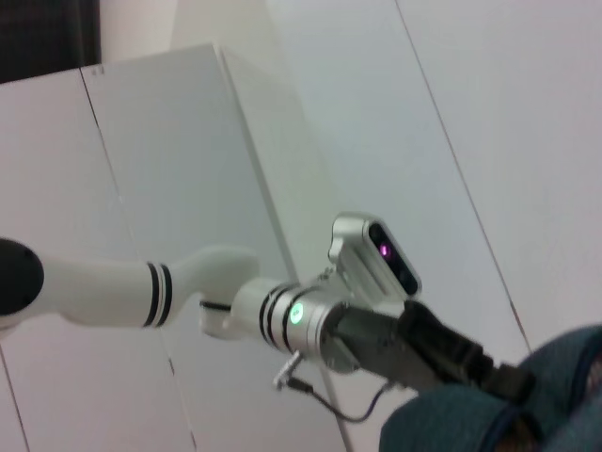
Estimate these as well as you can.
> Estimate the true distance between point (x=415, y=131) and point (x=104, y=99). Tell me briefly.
About 1.00 m.
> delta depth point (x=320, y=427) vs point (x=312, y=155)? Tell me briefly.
I'd say 0.25 m.
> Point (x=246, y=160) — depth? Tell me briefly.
1.55 m from the camera.
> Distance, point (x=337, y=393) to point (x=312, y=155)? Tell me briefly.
0.63 m
